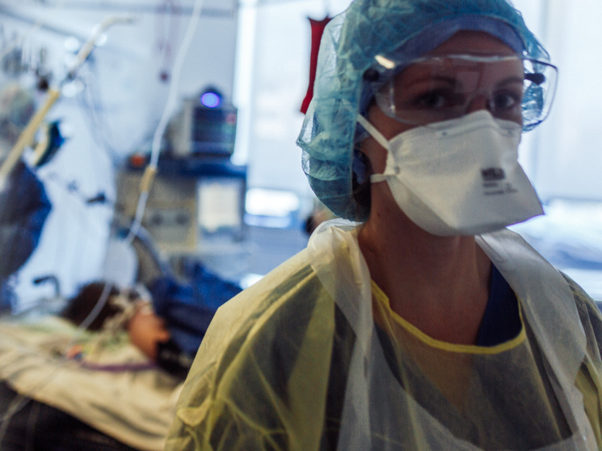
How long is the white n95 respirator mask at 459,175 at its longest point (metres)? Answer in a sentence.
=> My estimate is 0.206m.
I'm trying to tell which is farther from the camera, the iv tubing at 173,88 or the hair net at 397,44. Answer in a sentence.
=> My answer is the iv tubing.
